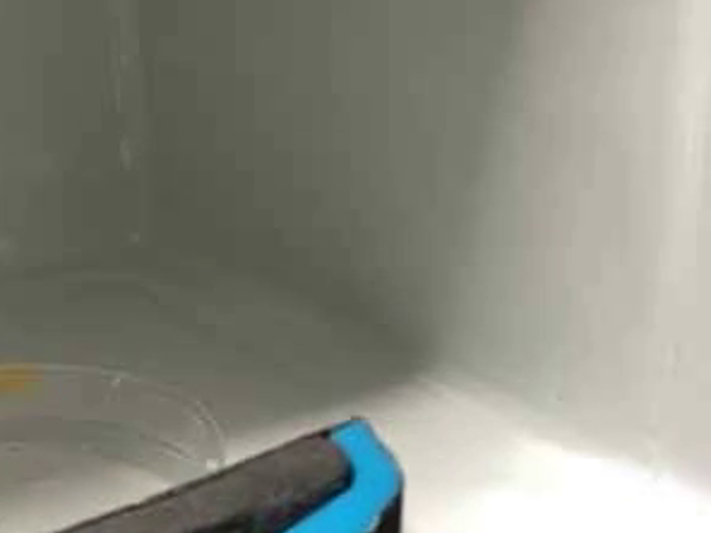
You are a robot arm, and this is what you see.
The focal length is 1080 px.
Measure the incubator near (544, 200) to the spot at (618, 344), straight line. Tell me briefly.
About 3.4 cm.
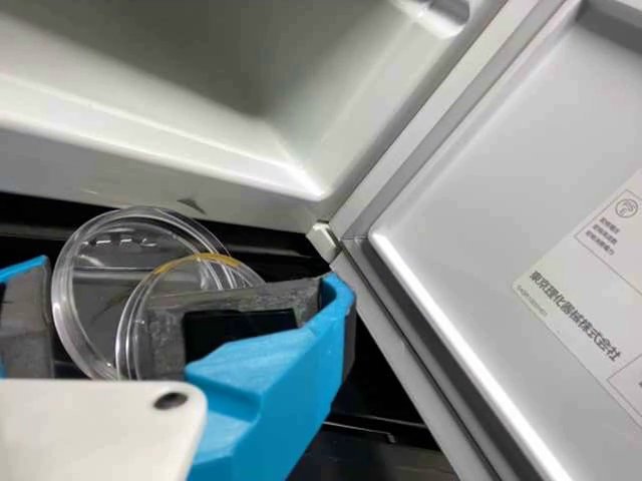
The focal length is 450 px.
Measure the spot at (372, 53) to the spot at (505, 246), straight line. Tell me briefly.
About 15.6 cm.
